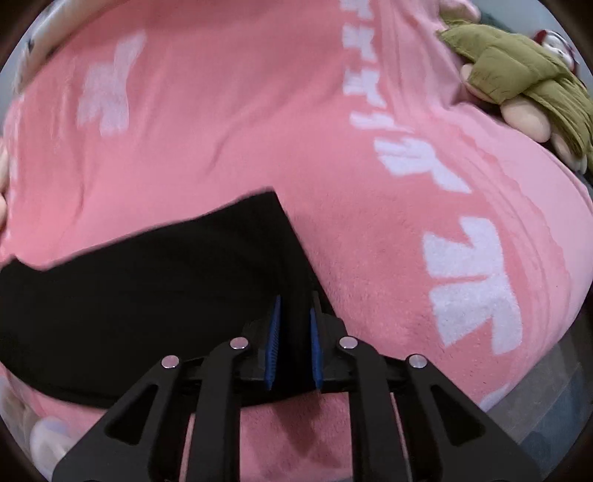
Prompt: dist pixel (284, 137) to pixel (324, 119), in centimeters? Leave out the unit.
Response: 9.1

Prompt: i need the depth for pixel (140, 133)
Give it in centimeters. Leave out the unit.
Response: 33.3

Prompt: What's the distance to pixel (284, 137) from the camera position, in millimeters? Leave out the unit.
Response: 279

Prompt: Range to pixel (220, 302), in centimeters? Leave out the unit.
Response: 12.8

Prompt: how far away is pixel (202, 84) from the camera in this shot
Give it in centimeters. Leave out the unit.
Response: 33.5

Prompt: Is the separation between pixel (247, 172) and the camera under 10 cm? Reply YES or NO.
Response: NO

